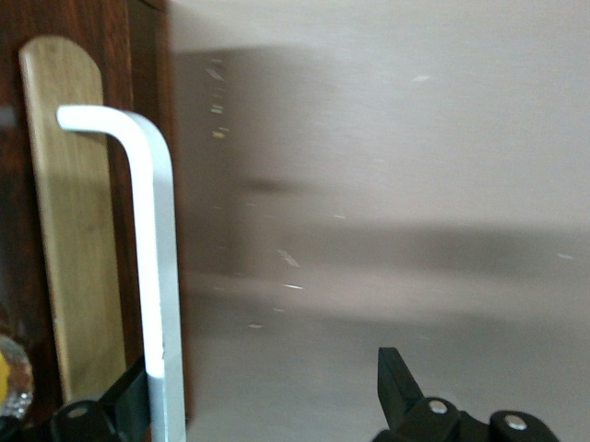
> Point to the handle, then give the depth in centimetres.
<152, 259>, 12.0cm
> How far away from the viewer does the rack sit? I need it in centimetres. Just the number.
not found
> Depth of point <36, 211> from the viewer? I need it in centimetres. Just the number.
13.0
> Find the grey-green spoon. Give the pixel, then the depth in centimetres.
grey-green spoon not found
